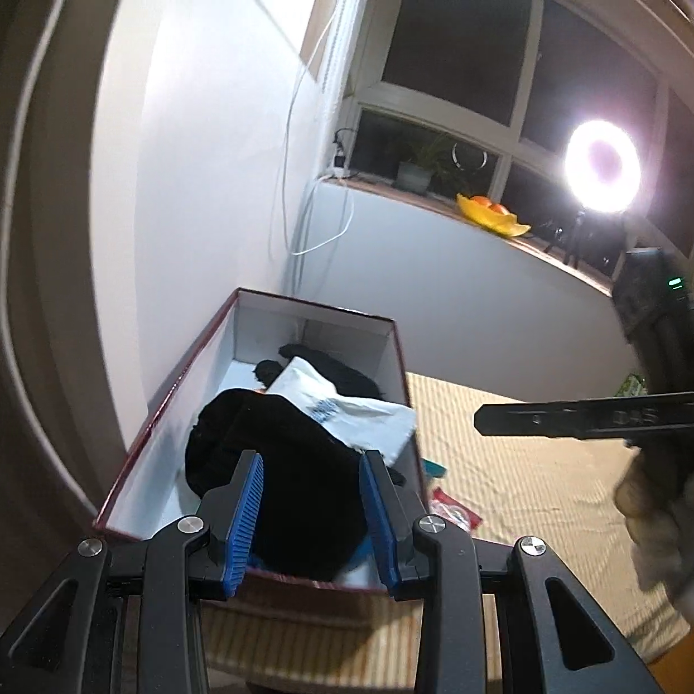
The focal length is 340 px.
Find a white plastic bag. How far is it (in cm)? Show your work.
Pixel: (346, 413)
Endpoints: (276, 378), (408, 441)
Apparent size = √((408 - 276)² + (441 - 378)²) = 146 px
Actual size ≈ 11.5 cm
Distance from the camera = focal length · actual size / apparent size = 340 · 11.5 / 146 = 26.8 cm
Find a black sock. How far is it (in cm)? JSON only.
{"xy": [285, 463], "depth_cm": 21.7}
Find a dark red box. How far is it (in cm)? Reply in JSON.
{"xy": [167, 406], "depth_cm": 22.0}
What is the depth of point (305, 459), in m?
0.214
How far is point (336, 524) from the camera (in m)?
0.198
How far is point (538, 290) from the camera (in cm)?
70.6
